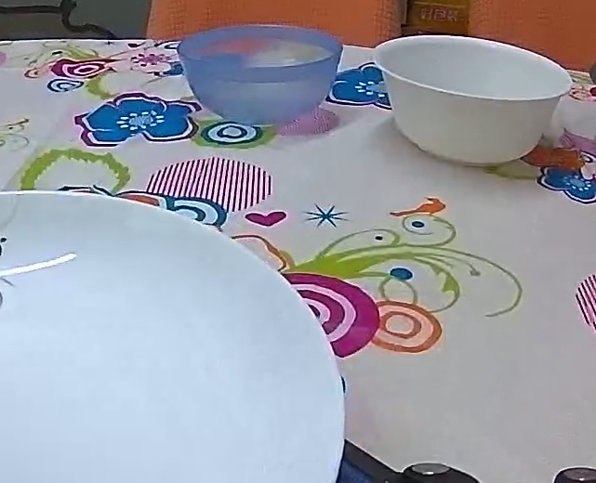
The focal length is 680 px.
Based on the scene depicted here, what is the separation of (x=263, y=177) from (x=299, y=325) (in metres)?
0.213

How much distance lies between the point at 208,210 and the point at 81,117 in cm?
15.2

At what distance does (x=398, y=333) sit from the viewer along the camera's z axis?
253 millimetres

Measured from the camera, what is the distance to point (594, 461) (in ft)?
0.660

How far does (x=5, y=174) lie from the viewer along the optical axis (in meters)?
0.356

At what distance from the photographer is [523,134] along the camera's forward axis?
1.158 ft

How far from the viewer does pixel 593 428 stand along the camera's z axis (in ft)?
0.702

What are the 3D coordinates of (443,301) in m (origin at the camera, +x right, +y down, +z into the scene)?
(0.059, 0.023, 0.272)

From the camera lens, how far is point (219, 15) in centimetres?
97.3

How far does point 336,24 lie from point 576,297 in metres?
0.730

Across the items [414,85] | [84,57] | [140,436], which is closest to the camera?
[140,436]

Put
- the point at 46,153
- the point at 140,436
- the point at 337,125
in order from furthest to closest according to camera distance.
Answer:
the point at 337,125 → the point at 46,153 → the point at 140,436

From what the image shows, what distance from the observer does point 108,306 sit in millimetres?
181

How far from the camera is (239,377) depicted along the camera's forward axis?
0.158 meters

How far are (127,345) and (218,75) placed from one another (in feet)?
0.791

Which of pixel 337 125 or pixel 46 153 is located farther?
pixel 337 125

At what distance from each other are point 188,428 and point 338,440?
0.048 meters

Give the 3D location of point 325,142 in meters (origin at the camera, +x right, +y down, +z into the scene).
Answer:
(0.017, -0.056, 0.398)

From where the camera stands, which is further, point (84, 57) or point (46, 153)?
point (84, 57)

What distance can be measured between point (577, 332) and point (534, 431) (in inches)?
2.40

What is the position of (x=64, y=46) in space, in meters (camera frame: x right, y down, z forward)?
(-0.200, -0.175, 0.573)

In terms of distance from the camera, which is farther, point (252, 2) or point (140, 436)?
point (252, 2)

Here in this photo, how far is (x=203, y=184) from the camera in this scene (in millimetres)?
351
